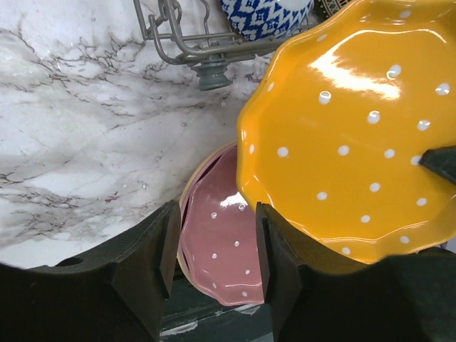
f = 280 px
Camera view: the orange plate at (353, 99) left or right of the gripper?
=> right
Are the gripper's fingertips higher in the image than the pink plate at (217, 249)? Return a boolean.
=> true
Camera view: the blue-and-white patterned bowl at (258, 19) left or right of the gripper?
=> right
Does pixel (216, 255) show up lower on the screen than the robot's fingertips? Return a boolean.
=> true
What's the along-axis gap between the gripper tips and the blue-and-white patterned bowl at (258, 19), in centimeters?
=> approx. 20.3cm
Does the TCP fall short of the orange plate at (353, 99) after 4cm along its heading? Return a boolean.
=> true
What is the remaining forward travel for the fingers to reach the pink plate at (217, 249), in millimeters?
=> approx. 54mm
